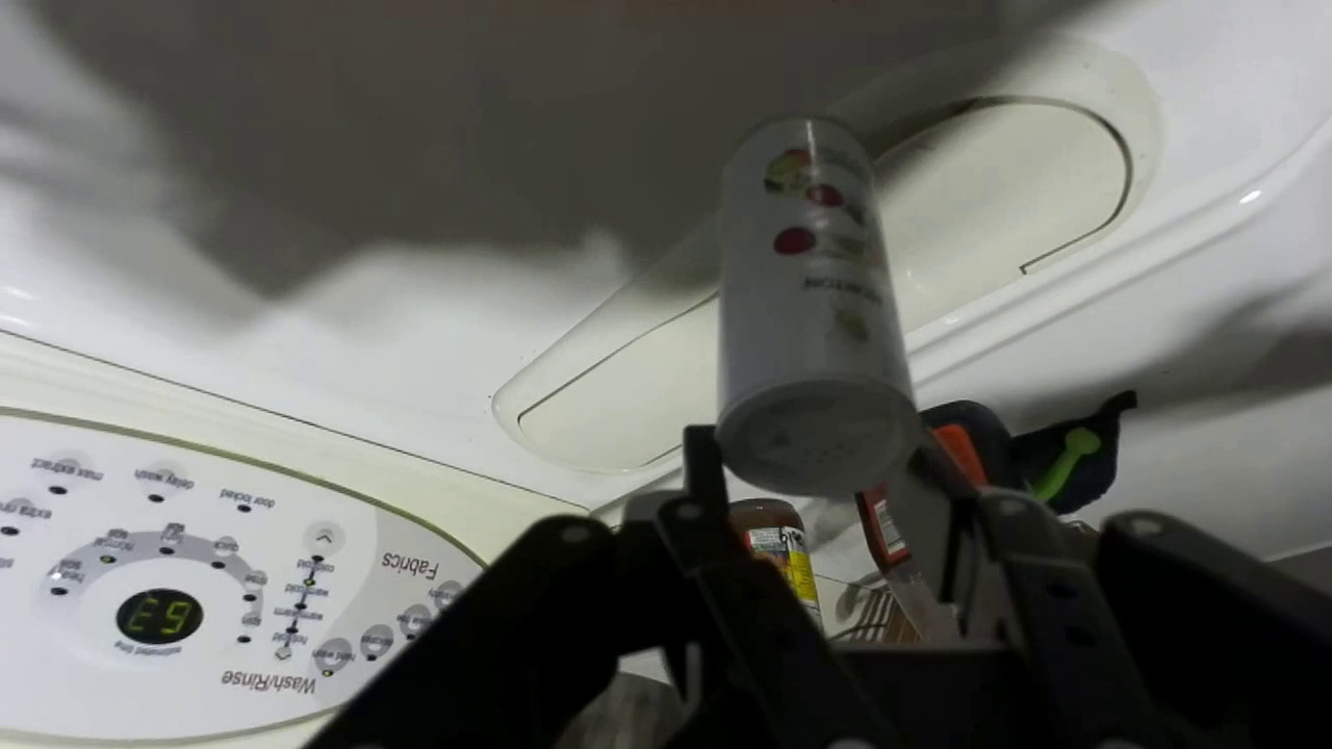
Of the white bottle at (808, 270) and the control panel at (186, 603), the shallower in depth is the white bottle.
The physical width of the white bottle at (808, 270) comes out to four centimetres.
